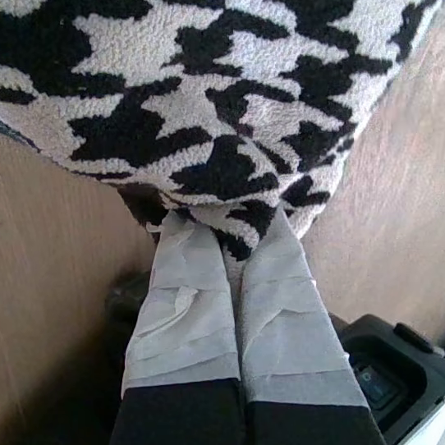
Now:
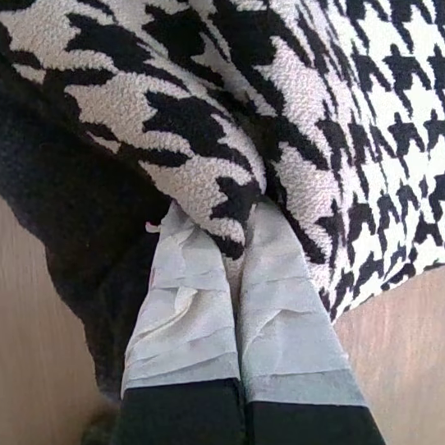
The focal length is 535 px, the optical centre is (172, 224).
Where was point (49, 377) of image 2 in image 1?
[76, 249]
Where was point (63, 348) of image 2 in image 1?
[92, 219]
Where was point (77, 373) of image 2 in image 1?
[105, 244]
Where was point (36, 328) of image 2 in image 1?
[64, 199]
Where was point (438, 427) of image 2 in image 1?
[420, 271]
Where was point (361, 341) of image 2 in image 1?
[376, 198]
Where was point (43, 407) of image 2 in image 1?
[70, 279]
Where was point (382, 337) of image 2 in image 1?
[395, 193]
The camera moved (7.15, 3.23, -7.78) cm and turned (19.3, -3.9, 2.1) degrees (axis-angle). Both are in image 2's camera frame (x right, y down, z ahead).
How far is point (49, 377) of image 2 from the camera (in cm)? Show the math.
Same point in image 1: (76, 249)
Lens distortion: small
Without the rotation = (76, 249) rotated by (-19.3, 3.9, -2.1) degrees = (112, 442)
Parallax in y = 442 - 377 = 65 px
Pixels from centre = 442 - 224 = 218 px
Depth = (focal length * move down - pixels from centre * move ahead) / parallax = (535 * 3.23 - 218 * (-7.78)) / 65 = (1728.05 - (-1696.04)) / 65 = 3424.09 / 65 = 52.7 cm
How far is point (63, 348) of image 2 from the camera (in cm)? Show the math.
Same point in image 1: (92, 219)
Lens distortion: small
Without the rotation = (92, 219) rotated by (-19.3, 3.9, -2.1) degrees = (129, 408)
Parallax in x = 129 - 63 = 66 px
Pixels from centre = 129 - 172 = -43 px
Depth = (focal length * move right - pixels from centre * move ahead) / parallax = (535 * 7.15 - (-43) * (-7.78)) / 66 = (3825.25 - 334.54) / 66 = 3490.71 / 66 = 52.9 cm
